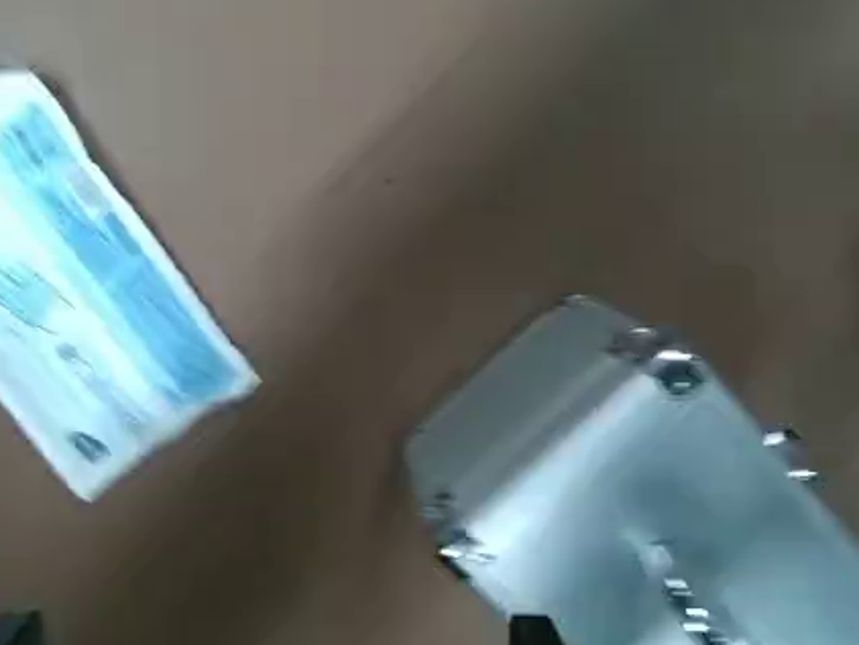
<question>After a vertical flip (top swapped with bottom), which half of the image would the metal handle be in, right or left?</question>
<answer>right</answer>
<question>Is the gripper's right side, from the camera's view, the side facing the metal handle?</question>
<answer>yes</answer>
